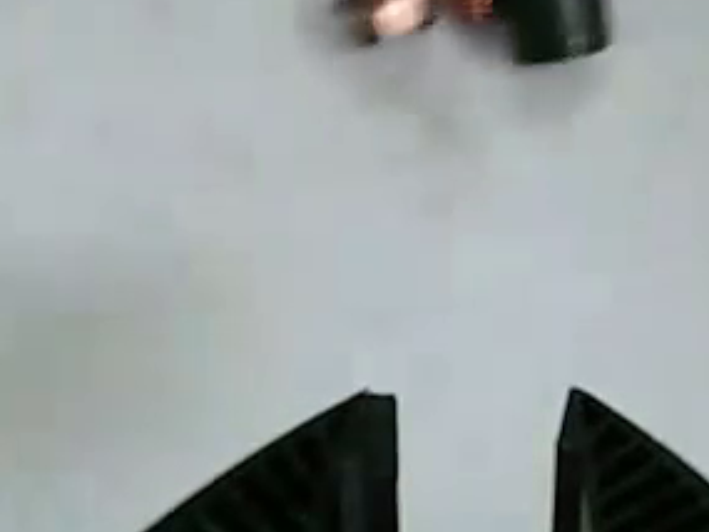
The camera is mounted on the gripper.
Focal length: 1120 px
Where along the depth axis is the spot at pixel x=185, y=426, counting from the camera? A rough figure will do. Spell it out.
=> twenty-four centimetres
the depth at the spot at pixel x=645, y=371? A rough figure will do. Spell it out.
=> twenty-two centimetres
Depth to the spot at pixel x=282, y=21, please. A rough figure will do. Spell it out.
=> twenty-one centimetres
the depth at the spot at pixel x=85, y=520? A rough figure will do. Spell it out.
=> twenty-five centimetres
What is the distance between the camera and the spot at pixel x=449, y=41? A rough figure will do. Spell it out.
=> twenty-one centimetres
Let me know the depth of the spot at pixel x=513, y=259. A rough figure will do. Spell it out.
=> twenty-two centimetres
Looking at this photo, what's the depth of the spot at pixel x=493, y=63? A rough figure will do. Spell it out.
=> twenty-one centimetres
